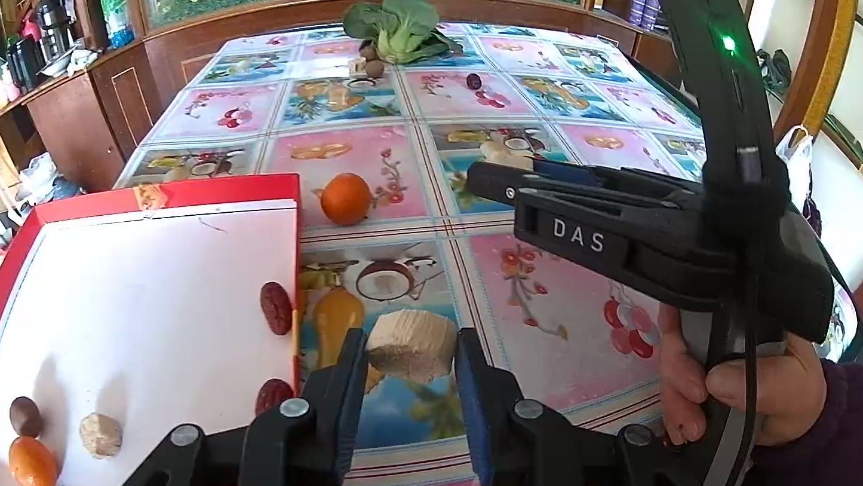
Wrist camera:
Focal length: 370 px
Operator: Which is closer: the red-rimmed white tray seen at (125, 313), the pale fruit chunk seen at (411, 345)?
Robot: pale fruit chunk
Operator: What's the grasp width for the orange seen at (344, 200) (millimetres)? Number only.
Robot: 33
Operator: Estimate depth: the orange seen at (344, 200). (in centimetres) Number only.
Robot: 23.0
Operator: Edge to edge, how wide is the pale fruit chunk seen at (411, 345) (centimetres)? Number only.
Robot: 2.6
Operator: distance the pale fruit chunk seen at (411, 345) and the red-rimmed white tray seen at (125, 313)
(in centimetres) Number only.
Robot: 19.0
